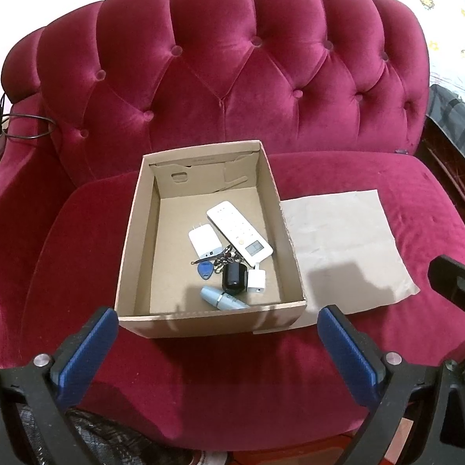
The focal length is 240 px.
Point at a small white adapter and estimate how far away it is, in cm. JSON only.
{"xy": [256, 279], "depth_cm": 35.0}
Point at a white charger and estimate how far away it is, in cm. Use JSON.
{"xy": [205, 242], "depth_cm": 39.9}
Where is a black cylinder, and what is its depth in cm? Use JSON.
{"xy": [234, 277], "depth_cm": 34.7}
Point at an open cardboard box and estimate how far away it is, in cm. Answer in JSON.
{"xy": [135, 242], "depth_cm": 33.4}
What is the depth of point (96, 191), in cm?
56.9
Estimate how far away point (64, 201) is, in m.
0.58
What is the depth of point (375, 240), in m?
0.39
